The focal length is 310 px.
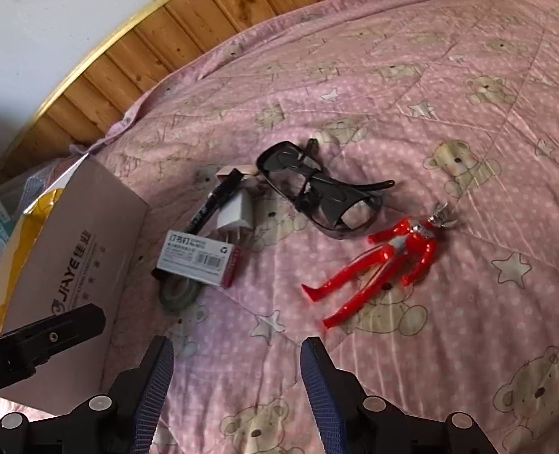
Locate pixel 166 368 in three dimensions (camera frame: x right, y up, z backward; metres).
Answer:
(-0.039, -0.050, -0.097)

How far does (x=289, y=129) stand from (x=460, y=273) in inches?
9.64

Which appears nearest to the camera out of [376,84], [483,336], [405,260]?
[483,336]

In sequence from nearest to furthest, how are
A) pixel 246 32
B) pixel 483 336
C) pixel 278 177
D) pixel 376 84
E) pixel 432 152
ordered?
pixel 483 336, pixel 432 152, pixel 278 177, pixel 376 84, pixel 246 32

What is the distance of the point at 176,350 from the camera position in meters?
0.243

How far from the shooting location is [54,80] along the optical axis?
1.929 feet

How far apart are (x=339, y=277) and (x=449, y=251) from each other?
81 mm

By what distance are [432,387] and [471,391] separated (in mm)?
25

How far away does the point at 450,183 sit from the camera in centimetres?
22.0

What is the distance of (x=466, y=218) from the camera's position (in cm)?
19.7

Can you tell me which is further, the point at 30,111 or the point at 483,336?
the point at 30,111

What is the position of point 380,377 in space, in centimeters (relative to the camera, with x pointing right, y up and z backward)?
(6.4, -8.7, -16.4)

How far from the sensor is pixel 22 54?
50.0cm

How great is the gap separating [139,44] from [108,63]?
0.095m

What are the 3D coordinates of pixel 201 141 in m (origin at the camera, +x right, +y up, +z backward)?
(-0.117, 0.134, -0.458)

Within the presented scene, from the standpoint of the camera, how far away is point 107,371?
26.3 centimetres

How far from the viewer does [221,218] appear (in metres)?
0.290

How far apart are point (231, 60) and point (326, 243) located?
528mm

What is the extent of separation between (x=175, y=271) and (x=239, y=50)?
522 millimetres

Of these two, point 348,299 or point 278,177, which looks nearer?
point 348,299

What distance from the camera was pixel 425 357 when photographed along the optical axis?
158mm

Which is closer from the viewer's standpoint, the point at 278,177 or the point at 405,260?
the point at 405,260

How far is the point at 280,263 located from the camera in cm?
25.1
